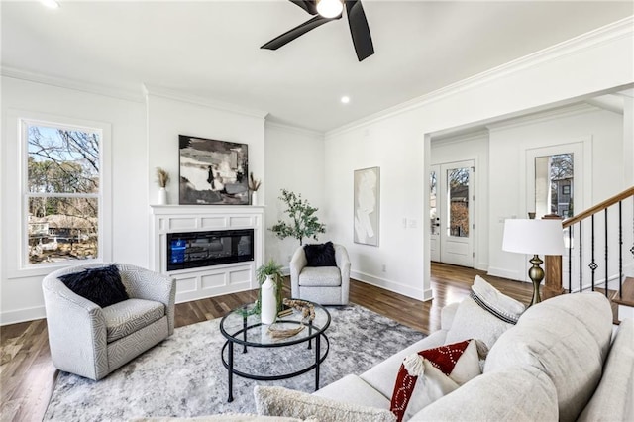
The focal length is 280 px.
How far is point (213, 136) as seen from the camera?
415cm

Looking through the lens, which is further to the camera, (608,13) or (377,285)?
(377,285)

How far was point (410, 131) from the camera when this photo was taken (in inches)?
162

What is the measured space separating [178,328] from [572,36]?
4700 mm

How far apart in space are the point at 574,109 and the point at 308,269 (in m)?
4.65

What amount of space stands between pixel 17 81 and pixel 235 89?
2400 mm

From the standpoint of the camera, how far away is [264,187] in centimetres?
488

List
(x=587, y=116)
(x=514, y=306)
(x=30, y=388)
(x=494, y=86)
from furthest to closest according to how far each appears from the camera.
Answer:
1. (x=587, y=116)
2. (x=494, y=86)
3. (x=30, y=388)
4. (x=514, y=306)

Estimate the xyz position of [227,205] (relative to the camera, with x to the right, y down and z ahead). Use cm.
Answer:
(-135, -8, 420)

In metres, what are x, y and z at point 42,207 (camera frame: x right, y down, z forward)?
(-3.30, -0.04, 3.36)

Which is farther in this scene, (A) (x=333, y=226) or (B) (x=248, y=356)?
(A) (x=333, y=226)

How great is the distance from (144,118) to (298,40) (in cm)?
266

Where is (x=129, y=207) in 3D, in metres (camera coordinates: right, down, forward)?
(-2.57, -0.05, 3.82)

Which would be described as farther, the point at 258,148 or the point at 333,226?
the point at 333,226

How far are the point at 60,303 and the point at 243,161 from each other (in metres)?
2.81

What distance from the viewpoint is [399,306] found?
3.71 m

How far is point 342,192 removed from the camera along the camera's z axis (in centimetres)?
538

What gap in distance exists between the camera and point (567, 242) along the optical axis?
4.37m

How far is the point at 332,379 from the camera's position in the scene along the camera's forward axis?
7.00 feet

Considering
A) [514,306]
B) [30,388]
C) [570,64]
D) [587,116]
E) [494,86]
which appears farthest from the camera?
[587,116]

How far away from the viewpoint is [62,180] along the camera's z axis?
137 inches

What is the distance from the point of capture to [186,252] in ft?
12.8

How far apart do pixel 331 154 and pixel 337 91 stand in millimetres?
1971
